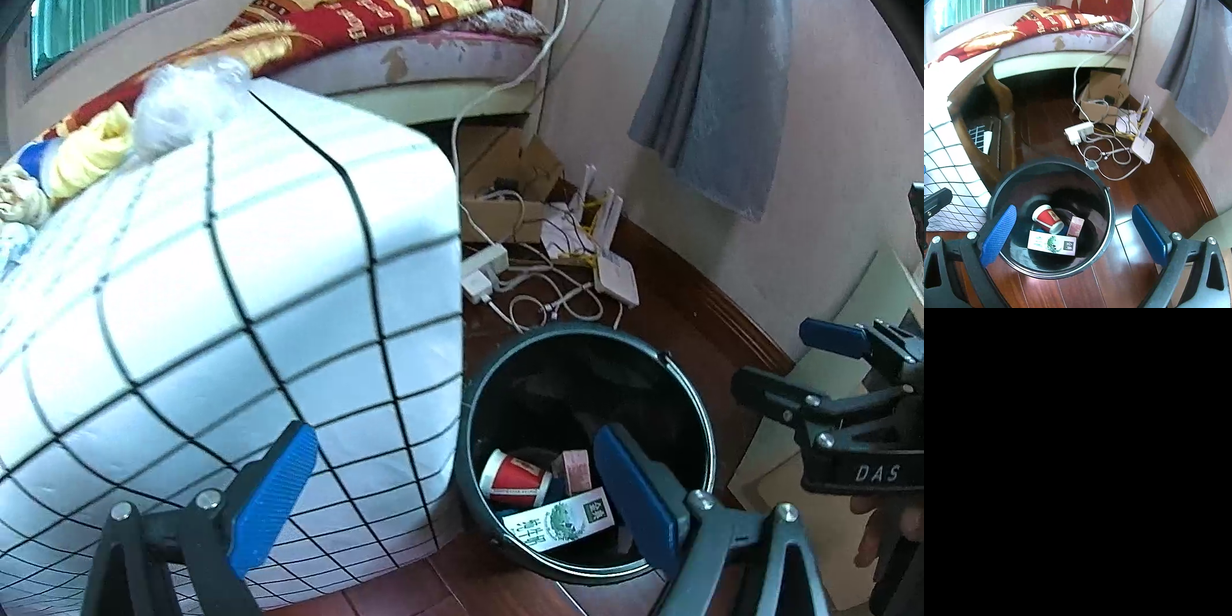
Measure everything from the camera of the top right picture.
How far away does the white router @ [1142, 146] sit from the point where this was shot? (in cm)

63.9

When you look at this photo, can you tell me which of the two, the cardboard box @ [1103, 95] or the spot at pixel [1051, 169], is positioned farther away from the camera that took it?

cardboard box @ [1103, 95]

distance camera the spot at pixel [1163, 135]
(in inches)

27.2

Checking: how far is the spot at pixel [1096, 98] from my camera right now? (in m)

0.887

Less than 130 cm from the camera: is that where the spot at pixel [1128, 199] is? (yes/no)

Yes.

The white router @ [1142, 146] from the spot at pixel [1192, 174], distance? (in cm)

29.5

